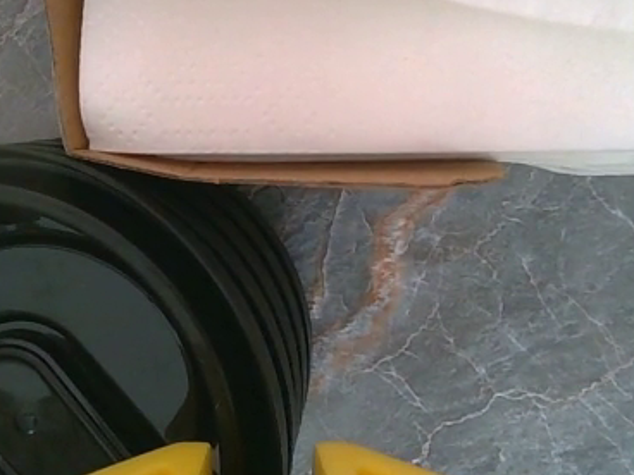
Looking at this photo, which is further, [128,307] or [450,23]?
[128,307]

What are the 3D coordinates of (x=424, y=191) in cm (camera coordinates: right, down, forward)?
(2.2, -1.0, 14.5)

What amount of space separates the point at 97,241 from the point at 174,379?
0.098 feet

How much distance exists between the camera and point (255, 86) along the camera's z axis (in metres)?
0.091

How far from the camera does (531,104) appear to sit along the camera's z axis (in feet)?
0.287

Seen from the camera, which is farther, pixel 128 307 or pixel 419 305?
pixel 419 305

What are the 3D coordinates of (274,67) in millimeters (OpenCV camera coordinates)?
(-6, -23, 90)

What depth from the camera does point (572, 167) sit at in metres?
0.107

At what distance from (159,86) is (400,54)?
33 millimetres

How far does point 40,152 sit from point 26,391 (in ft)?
0.151

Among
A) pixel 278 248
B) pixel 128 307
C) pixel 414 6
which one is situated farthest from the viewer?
pixel 278 248

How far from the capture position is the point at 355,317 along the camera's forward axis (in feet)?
0.500

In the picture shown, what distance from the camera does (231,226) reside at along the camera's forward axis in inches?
4.67

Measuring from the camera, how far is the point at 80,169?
0.097m

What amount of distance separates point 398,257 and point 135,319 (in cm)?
6.1

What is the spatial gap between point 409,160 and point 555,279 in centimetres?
6.3

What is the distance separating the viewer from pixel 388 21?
0.086 m

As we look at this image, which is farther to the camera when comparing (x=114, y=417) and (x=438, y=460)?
(x=438, y=460)

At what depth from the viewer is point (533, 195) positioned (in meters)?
0.141

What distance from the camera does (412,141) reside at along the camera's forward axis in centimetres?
9.0

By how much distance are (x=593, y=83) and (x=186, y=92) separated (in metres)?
0.052

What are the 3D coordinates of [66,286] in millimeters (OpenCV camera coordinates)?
(-43, 9, 114)

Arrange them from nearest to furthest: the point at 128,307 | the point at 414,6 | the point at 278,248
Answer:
the point at 414,6, the point at 128,307, the point at 278,248
